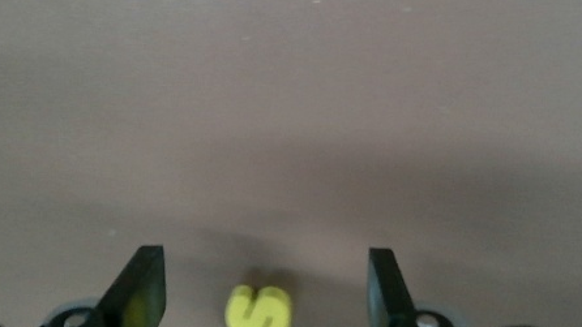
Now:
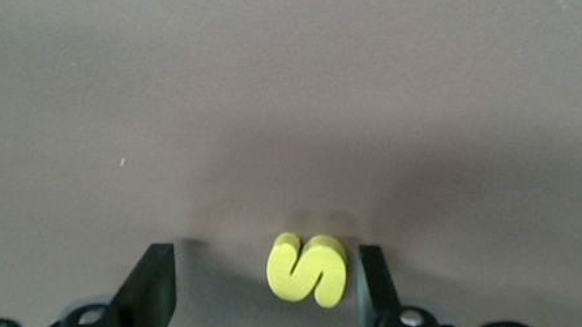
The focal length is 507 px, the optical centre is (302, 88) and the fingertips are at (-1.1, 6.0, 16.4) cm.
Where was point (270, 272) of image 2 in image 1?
[227, 314]
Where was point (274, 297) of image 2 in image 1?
out of view
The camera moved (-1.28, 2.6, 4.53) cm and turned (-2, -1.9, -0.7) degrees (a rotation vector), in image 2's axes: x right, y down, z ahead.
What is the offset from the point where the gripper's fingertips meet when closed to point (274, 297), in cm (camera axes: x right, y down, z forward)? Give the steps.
Same point in image 1: out of view, so can't triangulate
Depth by eye ≈ 16.4 cm
Right of the camera = (x - centre x) · depth / focal length = (274 - 302) · 16.4 / 507 = -0.9 cm
Down from the camera = (y - centre y) · depth / focal length = (297 - 88) · 16.4 / 507 = 6.8 cm
From the fingertips = (right, down, depth) - fingertips = (-0.9, 6.8, 16.4) - (-1.1, 6.0, 16.4) = (0.2, 0.8, 0.0) cm
Between the fingers? yes
